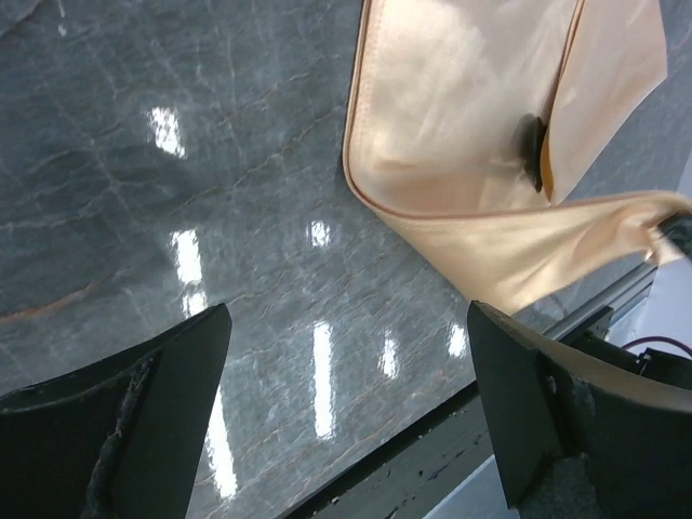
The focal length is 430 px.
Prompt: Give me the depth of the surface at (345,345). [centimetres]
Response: 24.8

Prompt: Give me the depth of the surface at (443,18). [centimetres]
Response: 20.8

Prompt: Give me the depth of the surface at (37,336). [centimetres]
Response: 14.2

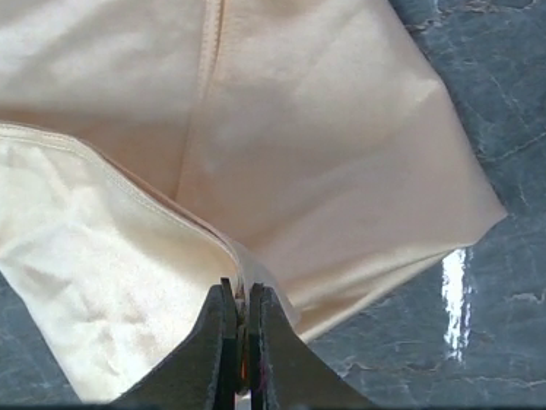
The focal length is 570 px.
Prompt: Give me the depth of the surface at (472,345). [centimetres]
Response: 26.5

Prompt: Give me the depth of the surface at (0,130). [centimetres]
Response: 27.4

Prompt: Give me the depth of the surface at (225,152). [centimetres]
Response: 27.2

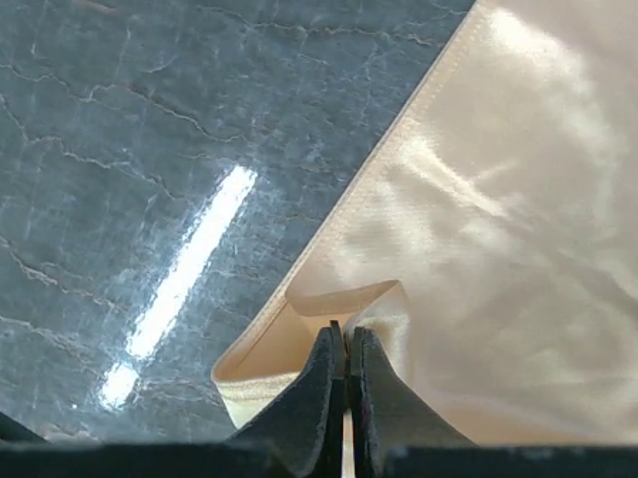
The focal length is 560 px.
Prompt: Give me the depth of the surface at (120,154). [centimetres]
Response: 25.8

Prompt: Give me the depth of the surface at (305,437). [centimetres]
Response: 7.8

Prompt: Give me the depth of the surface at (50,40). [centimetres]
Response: 26.1

